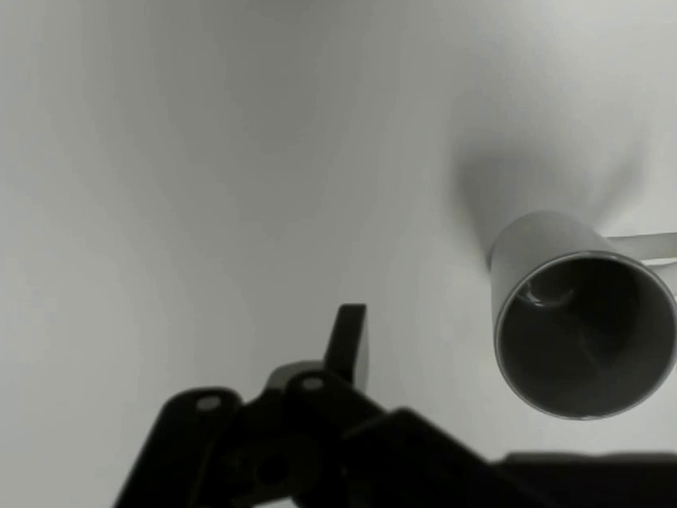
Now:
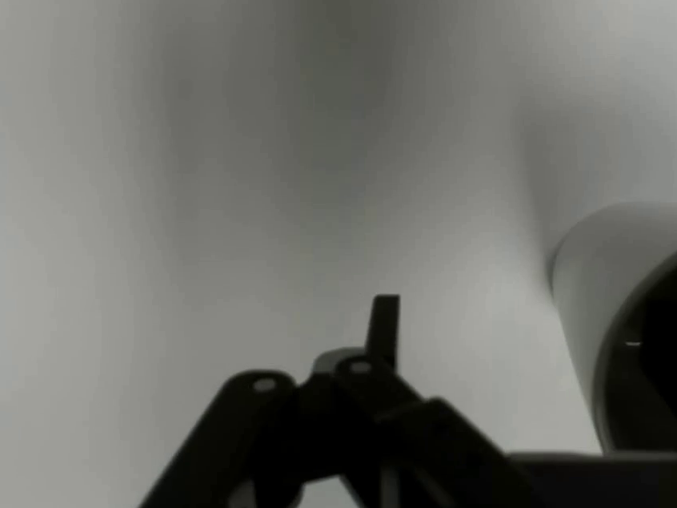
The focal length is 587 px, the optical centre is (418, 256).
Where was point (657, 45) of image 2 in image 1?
[539, 101]
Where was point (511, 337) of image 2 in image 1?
[470, 304]
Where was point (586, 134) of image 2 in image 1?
[501, 165]
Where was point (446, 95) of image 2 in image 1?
[404, 151]
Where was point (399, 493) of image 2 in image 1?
on the gripper
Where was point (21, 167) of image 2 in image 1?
[120, 233]
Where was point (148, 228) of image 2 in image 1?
[214, 263]
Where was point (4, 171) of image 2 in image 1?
[108, 237]
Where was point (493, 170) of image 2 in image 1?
[442, 196]
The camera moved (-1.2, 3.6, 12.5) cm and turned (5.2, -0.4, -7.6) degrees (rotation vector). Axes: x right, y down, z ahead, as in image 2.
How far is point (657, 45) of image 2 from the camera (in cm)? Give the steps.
In image 1: (539, 101)
Lens distortion: small
Without the rotation = (539, 101) rotated by (-5.2, 0.4, 7.6) degrees = (557, 174)
Parallax in y = 174 - 45 = 129 px
Pixels from centre = 174 - 256 = -82 px
Depth = (focal length · move down - pixels from centre · move ahead) / parallax = (587 · 3.6 - (-82) · 12.5) / 129 = (2113.2 - (-1025)) / 129 = 3138.2 / 129 = 24.3 cm
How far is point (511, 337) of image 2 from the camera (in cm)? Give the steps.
In image 1: (470, 304)
Lens distortion: small
Without the rotation = (470, 304) rotated by (-5.2, 0.4, 7.6) degrees = (464, 365)
Parallax in x = 464 - 511 = -47 px
Pixels from centre = 464 - 418 = 46 px
Depth = (focal length · move right - pixels from centre · move ahead) / parallax = (587 · (-1.2) - 46 · 12.5) / (-47) = (-704.4 - 575) / (-47) = -1279.4 / (-47) = 27.2 cm
